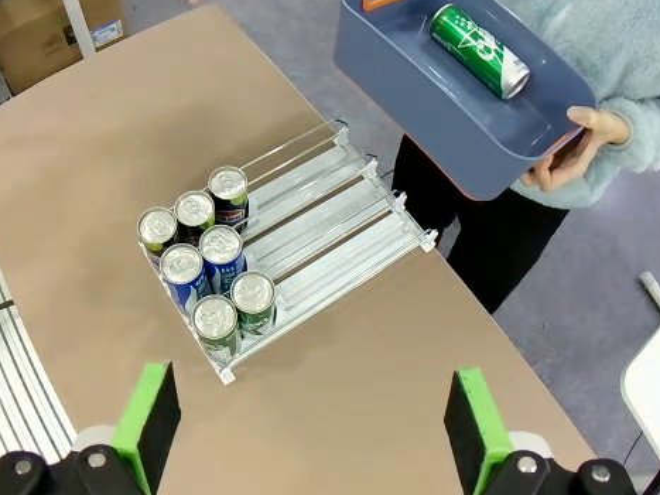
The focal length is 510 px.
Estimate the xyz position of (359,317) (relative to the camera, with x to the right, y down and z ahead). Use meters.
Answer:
(0.043, 0.100, 0.724)

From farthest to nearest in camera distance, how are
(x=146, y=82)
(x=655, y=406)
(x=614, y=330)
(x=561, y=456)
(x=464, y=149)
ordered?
(x=614, y=330) > (x=146, y=82) > (x=655, y=406) > (x=561, y=456) > (x=464, y=149)

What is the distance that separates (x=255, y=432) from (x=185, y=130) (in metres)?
0.500

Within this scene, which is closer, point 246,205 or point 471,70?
point 471,70

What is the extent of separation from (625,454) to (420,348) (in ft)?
4.769

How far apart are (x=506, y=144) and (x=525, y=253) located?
469 millimetres

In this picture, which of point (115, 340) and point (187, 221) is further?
point (115, 340)

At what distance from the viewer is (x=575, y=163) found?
511 mm

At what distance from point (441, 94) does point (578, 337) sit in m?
1.584

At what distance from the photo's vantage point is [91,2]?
5.570ft

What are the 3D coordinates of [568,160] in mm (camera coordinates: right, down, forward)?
(269, -96, 524)

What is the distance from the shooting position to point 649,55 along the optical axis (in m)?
0.492

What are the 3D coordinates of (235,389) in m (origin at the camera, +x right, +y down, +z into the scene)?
(-0.127, 0.193, 0.665)

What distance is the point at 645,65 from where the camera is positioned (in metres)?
0.504

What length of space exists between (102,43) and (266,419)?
1885 millimetres

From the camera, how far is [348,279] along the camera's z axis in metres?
0.742

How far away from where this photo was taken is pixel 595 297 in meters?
1.815

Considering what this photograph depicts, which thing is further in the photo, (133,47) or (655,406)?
(133,47)

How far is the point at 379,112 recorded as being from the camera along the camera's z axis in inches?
79.32

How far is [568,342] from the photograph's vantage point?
5.685 ft

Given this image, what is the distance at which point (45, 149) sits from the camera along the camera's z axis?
782 mm

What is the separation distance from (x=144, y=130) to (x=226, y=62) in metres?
0.208

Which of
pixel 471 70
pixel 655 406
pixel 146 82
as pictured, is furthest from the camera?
pixel 146 82
